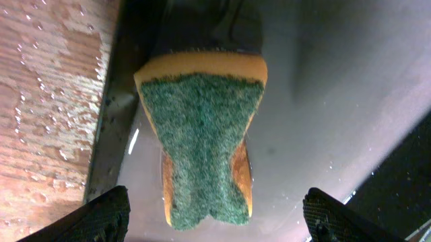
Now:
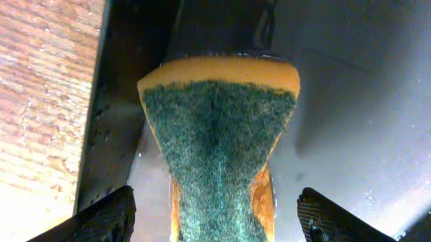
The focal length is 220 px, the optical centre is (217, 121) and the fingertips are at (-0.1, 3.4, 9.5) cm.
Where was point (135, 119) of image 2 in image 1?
[128, 106]
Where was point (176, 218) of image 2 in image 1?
[169, 191]
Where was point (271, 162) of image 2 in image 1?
[246, 137]
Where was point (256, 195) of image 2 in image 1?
[236, 167]
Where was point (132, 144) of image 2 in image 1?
[126, 129]
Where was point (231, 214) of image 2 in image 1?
[216, 182]
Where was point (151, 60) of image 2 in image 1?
[142, 54]
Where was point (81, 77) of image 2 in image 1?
[74, 71]
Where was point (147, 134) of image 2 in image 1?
[139, 118]
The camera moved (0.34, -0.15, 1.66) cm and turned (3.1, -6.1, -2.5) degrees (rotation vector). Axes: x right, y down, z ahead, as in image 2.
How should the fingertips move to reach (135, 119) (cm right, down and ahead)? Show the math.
In image 1: (128, 106)
Lens distortion: small
With the camera's turn undone = (128, 106) rotated by (-3.1, 6.1, 2.5) degrees = (155, 115)
Parallax in x = 155 - 135 = 20 px
Pixels from centre = 155 - 217 = -62 px
Depth = (focal length · move right - pixels from centre · move ahead) / parallax = (220 · 0.34 - (-62) · 1.66) / 20 = (74.8 - (-102.92)) / 20 = 177.72 / 20 = 8.9 cm
Right of the camera = (x - centre x) · depth / focal length = (135 - 217) · 8.9 / 220 = -3.3 cm
Down from the camera = (y - centre y) · depth / focal length = (119 - 121) · 8.9 / 220 = -0.1 cm
From the fingertips = (right, down, depth) - fingertips = (-3.3, -0.1, 8.9) - (-0.1, 3.4, 9.5) = (-3.2, -3.5, -0.6) cm
Between the fingers? no
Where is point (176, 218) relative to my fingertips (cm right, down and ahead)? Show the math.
In image 1: (169, 191)
Lens distortion: small
With the camera's turn undone = (169, 191) rotated by (-3.1, 6.1, 2.5) degrees = (189, 201)
Parallax in y = 201 - 218 = -17 px
Pixels from centre = 201 - 121 = 80 px
Depth = (focal length · move down - pixels from centre · move ahead) / parallax = (220 · (-0.15) - 80 · 1.66) / (-17) = (-33 - 132.8) / (-17) = -165.8 / (-17) = 9.8 cm
Right of the camera = (x - centre x) · depth / focal length = (176 - 217) · 9.8 / 220 = -1.8 cm
Down from the camera = (y - centre y) · depth / focal length = (218 - 121) · 9.8 / 220 = 4.3 cm
From the fingertips = (right, down, depth) - fingertips = (-1.8, 4.3, 9.8) - (-0.1, 3.4, 9.5) = (-1.7, 0.9, 0.3) cm
Between the fingers? maybe
